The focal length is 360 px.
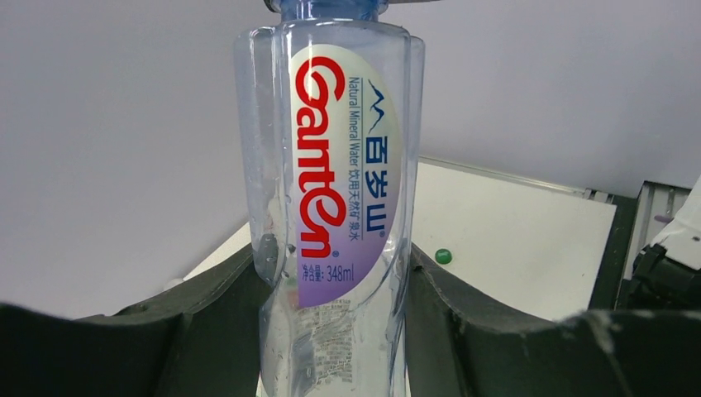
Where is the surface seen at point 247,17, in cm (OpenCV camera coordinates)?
(-20.8, -38.1, 73.1)

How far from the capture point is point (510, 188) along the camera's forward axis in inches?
30.77

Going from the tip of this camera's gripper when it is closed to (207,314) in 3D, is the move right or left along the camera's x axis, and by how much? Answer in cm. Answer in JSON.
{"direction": "left", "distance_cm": 2.5}

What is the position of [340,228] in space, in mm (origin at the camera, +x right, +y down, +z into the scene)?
(-2, 6, 85)

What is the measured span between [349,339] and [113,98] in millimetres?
651

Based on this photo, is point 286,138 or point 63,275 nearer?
point 286,138

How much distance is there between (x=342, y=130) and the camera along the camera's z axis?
0.261ft

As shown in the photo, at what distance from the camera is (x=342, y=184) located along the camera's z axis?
8.2 centimetres

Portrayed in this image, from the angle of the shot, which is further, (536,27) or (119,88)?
(536,27)

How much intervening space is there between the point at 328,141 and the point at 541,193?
2.585ft

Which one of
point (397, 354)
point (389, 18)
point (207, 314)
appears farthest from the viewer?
point (389, 18)

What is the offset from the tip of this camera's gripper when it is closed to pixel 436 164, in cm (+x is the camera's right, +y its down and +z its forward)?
(23.2, -11.6, 77.0)

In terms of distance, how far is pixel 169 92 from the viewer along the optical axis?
0.645 metres

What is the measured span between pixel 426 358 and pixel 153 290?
0.782 meters

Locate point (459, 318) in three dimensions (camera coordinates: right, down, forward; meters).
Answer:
(0.021, 0.022, 0.069)

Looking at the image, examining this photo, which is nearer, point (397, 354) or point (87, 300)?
point (397, 354)

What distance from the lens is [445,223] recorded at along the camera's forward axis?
74.0cm

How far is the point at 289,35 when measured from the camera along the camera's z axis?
0.250ft

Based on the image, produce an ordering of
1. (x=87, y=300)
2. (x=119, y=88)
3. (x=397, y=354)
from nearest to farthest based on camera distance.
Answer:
(x=397, y=354) < (x=119, y=88) < (x=87, y=300)

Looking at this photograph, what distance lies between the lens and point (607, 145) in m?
0.701

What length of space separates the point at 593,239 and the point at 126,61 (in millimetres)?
859

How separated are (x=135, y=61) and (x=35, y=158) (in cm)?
21.2

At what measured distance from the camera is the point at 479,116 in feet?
2.716

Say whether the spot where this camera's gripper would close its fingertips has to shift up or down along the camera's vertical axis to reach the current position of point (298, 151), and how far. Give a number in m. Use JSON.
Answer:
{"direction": "up", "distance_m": 0.028}

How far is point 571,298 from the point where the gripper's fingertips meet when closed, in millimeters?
566

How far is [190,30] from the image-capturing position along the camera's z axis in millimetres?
645

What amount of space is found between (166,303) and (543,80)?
31.40 inches
